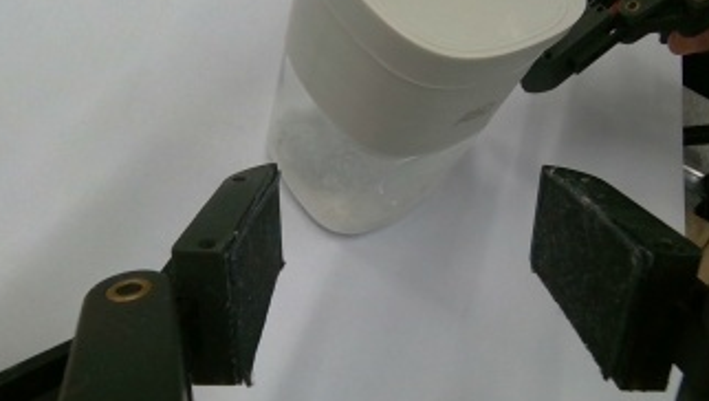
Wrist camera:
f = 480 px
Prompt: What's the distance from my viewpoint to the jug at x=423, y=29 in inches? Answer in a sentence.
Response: The z-distance from the camera to the jug at x=423, y=29 is 5.1 inches.

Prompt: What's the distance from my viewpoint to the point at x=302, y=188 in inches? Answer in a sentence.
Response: The z-distance from the camera to the point at x=302, y=188 is 8.2 inches.

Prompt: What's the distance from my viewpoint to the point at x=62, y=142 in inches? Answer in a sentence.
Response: The z-distance from the camera to the point at x=62, y=142 is 8.0 inches.

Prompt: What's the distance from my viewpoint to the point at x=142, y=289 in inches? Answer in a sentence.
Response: The z-distance from the camera to the point at x=142, y=289 is 2.8 inches.

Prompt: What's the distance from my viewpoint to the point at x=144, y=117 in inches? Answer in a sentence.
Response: The z-distance from the camera to the point at x=144, y=117 is 8.6 inches.

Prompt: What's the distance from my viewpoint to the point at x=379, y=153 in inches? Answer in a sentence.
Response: The z-distance from the camera to the point at x=379, y=153 is 6.8 inches.

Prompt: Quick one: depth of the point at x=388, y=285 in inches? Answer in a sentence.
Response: The point at x=388, y=285 appears at a camera distance of 8.3 inches.

